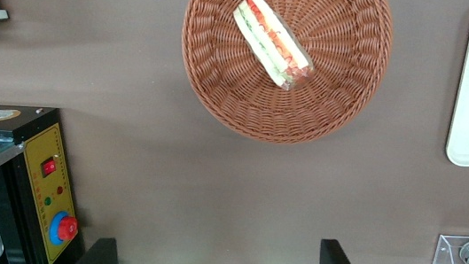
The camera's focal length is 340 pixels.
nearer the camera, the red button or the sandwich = the sandwich
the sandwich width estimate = 5.2 centimeters
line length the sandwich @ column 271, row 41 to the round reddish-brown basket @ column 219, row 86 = 13.5 centimeters
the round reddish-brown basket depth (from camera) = 54.4 centimeters
